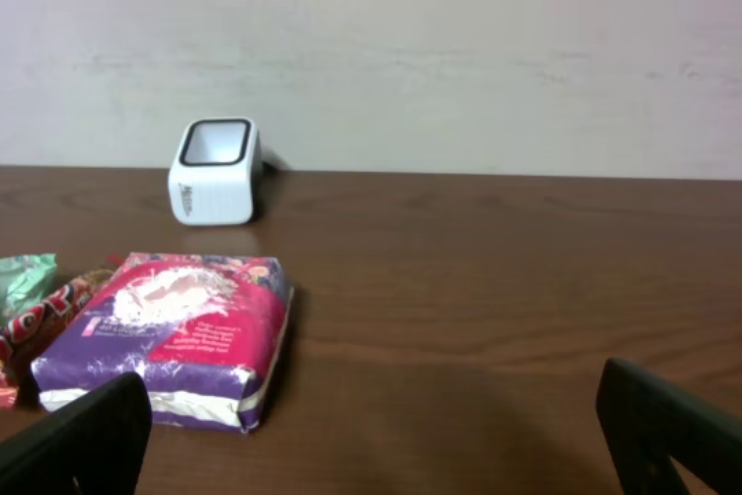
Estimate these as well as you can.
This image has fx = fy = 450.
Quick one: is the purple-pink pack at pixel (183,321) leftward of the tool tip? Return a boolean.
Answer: true
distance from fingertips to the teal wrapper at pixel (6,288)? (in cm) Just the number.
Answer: 38.1
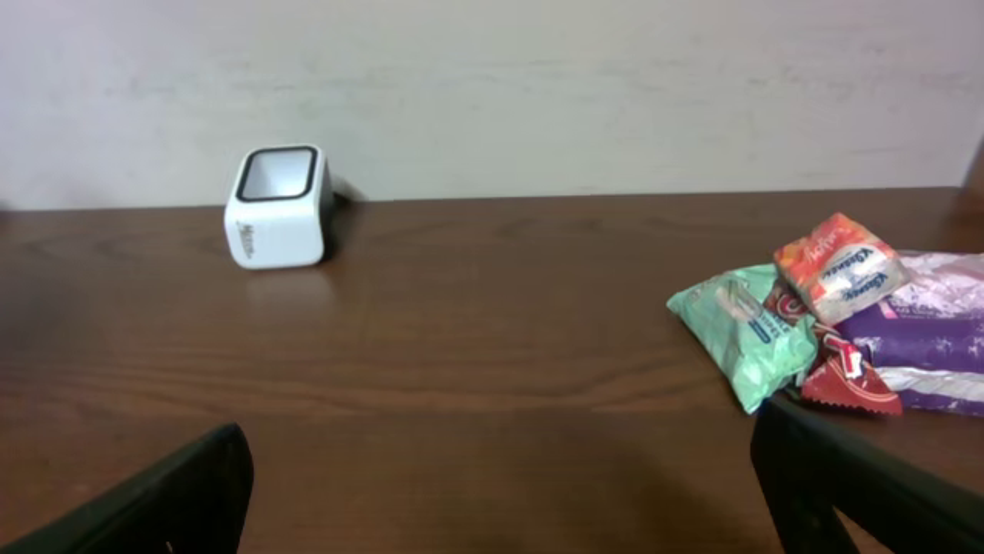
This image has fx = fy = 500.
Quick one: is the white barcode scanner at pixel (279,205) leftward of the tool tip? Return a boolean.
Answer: true
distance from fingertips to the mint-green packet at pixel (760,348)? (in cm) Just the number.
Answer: 27.2
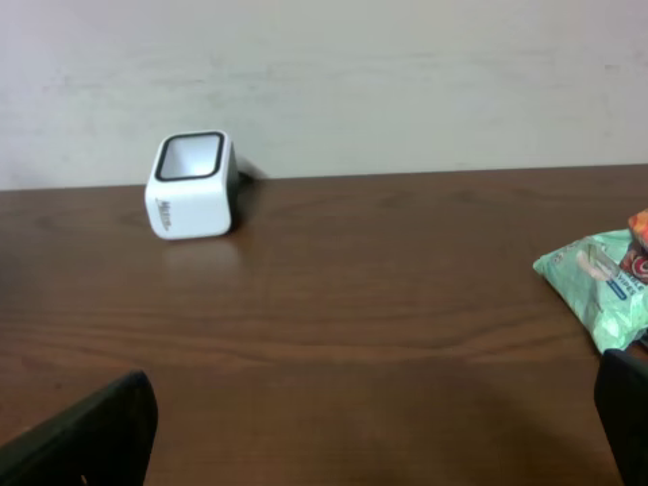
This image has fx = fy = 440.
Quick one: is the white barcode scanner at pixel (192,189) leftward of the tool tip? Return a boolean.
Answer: true
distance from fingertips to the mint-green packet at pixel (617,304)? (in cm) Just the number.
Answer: 27.4
